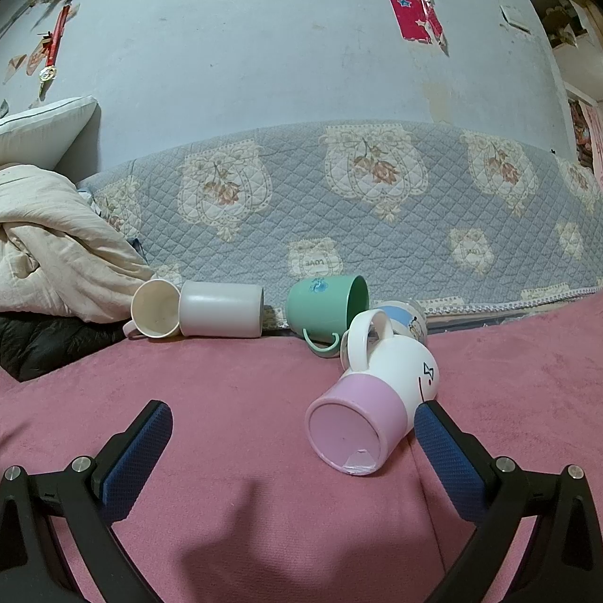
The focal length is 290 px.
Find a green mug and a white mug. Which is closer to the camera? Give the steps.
Green mug: pixel (322, 305), depth: about 34.1 cm
White mug: pixel (154, 309), depth: about 38.0 cm
Comparison: 34.1 < 38.0
Closer to the camera: green mug
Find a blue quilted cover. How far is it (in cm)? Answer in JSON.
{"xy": [453, 220], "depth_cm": 45.1}
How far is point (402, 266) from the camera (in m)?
0.457
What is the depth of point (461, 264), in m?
0.444
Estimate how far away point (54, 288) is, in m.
0.304
